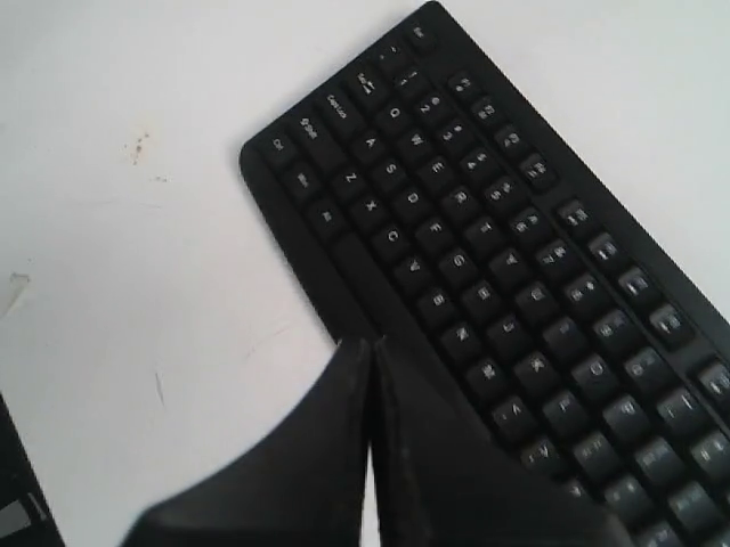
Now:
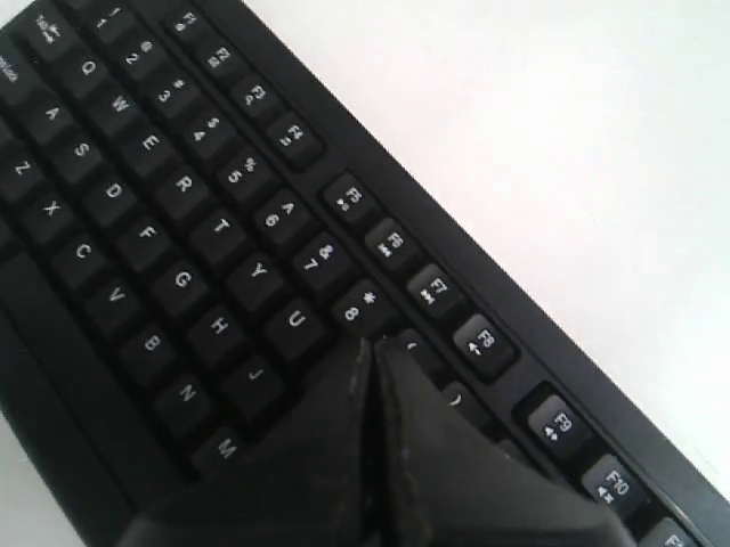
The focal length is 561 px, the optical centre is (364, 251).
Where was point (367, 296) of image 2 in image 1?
[589, 285]
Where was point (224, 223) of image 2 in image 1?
[488, 227]
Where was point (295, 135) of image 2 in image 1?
[540, 169]
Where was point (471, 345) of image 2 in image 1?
[662, 325]
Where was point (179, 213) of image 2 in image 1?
[457, 217]
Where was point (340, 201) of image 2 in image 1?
[570, 217]
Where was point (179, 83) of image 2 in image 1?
[458, 128]
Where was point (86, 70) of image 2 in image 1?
[393, 114]
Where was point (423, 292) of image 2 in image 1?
[630, 286]
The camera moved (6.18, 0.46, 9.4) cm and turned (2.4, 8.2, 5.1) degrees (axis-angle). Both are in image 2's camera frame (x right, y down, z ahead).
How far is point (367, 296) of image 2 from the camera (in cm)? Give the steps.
Match in image 1: (589, 285)
Lens distortion: small
Corrected for the turn = (589, 285) rotated by (-2.4, -8.2, -5.1) degrees = (504, 291)
Parallax in x = 504 - 367 = 137 px
Pixels from centre = 504 - 364 = 140 px
Depth = (focal length · move right - pixels from centre · move ahead) / parallax = (561 · 6.18 - 140 · 9.4) / 137 = (3466.98 - 1316) / 137 = 2150.98 / 137 = 15.7 cm
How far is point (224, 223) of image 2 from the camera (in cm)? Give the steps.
Match in image 1: (488, 227)
Lens distortion: small
Corrected for the turn = (488, 227) rotated by (-2.4, -8.2, -5.1) degrees = (404, 244)
Parallax in x = 404 - 224 = 180 px
Pixels from centre = 404 - 364 = 40 px
Depth = (focal length · move right - pixels from centre · move ahead) / parallax = (561 · 6.18 - 40 · 9.4) / 180 = (3466.98 - 376) / 180 = 3090.98 / 180 = 17.2 cm
